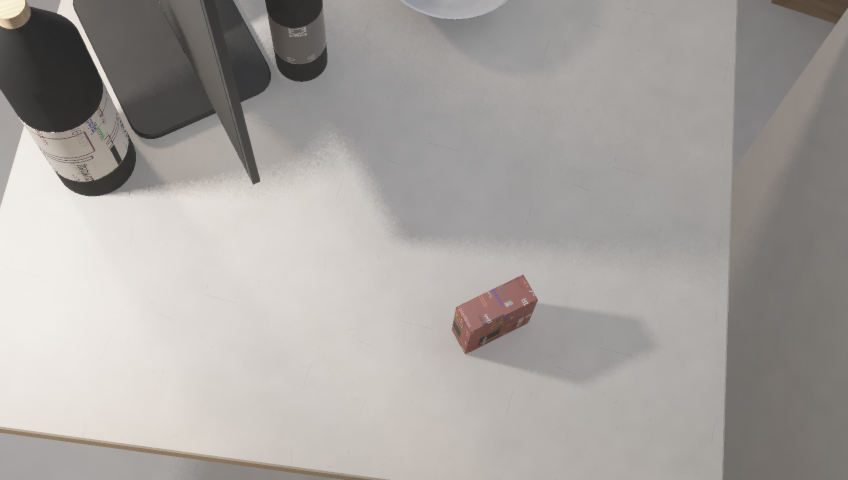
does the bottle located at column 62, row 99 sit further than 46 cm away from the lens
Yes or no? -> yes
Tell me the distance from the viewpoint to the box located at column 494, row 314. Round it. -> About 109 cm.
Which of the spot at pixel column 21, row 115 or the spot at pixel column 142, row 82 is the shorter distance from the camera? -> The spot at pixel column 21, row 115, by the look of it.
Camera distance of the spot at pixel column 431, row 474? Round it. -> 112 cm, roughly.
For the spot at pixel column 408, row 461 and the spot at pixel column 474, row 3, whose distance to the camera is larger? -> The spot at pixel column 474, row 3 is more distant.
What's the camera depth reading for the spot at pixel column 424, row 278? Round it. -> About 119 cm from the camera.
